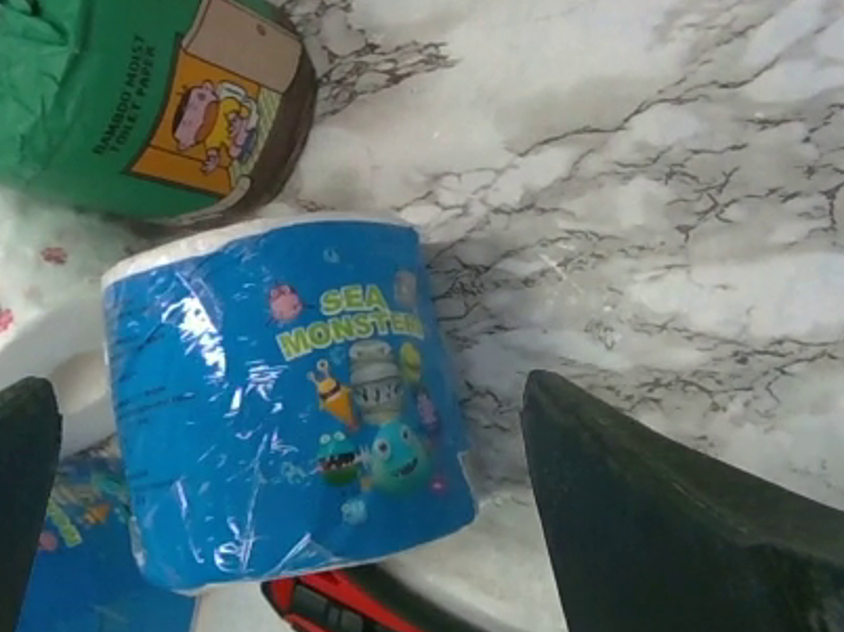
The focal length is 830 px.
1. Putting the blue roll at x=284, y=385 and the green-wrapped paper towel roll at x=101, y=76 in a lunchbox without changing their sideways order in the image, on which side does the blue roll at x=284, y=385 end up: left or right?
right
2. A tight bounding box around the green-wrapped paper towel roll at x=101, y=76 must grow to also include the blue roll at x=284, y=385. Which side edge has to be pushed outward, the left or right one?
right
